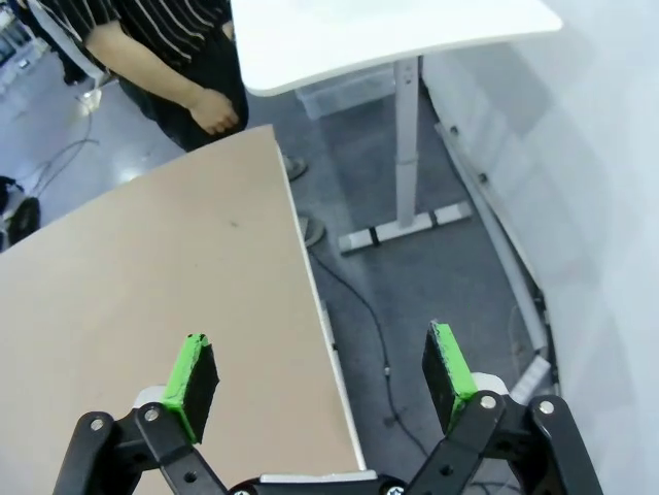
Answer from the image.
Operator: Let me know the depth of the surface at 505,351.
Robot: 1.124 m.
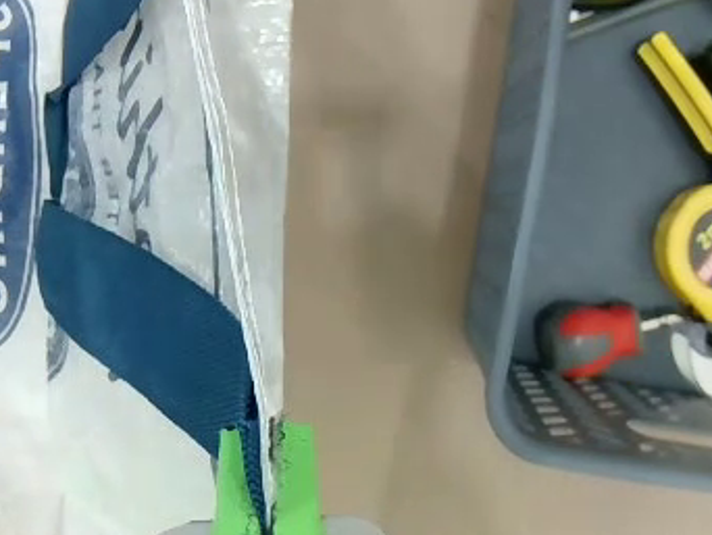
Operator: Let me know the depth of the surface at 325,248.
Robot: 0.365 m.
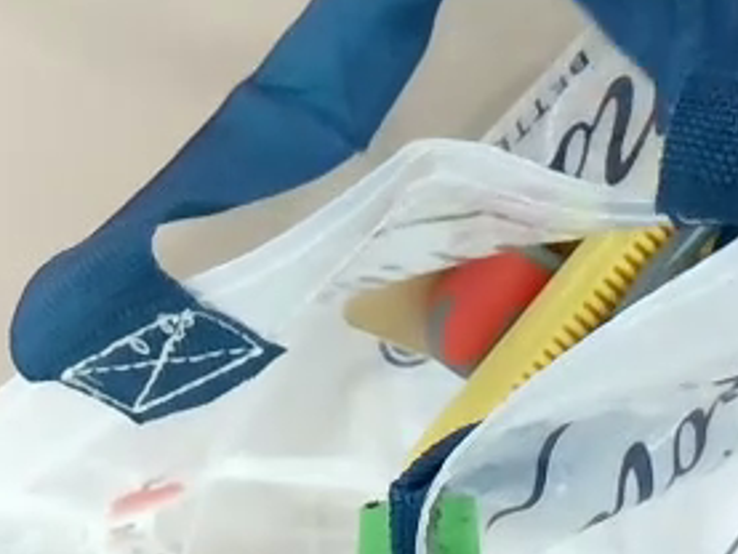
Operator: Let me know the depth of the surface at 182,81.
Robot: 0.376 m.
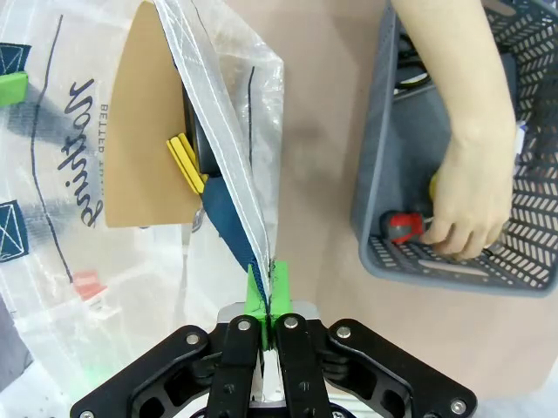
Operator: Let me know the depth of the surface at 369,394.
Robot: 0.090 m.
